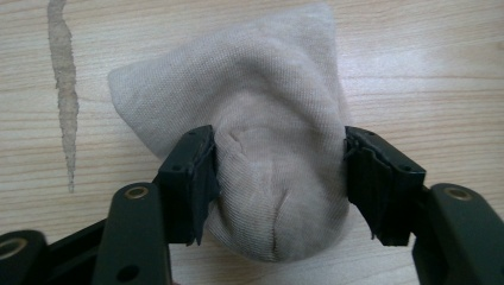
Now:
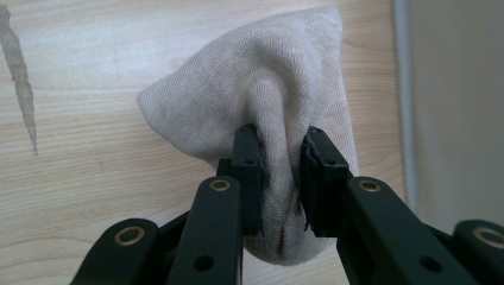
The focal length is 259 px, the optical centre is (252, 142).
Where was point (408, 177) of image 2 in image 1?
out of view
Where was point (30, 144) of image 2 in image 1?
[66, 176]
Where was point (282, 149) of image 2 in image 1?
moved
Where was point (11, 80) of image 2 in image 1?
[54, 87]
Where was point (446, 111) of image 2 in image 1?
out of view
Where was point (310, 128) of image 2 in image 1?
moved
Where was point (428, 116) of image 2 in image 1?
out of view
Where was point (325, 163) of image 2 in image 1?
on the gripper
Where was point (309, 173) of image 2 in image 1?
on the gripper
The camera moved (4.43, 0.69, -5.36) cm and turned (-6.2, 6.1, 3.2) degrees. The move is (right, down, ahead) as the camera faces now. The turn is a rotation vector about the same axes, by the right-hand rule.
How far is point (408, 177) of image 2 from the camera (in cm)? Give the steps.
Same point in image 1: out of view, so can't triangulate
Depth by eye ≈ 20.6 cm
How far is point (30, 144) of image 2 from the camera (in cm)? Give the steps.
Same point in image 1: (66, 176)
Lens distortion: small
Without the rotation = (66, 176) rotated by (6.2, -6.1, -3.2) degrees = (25, 161)
Parallax in y = 161 − 144 = 17 px
Pixels from centre = 161 − 142 = 19 px
Depth = (focal length × move down − pixels from centre × move ahead) ÷ parallax = (259 × 0.69 − 19 × (-5.36)) ÷ 17 = (178.71 − (-101.84)) ÷ 17 = 280.55 ÷ 17 = 16.5 cm
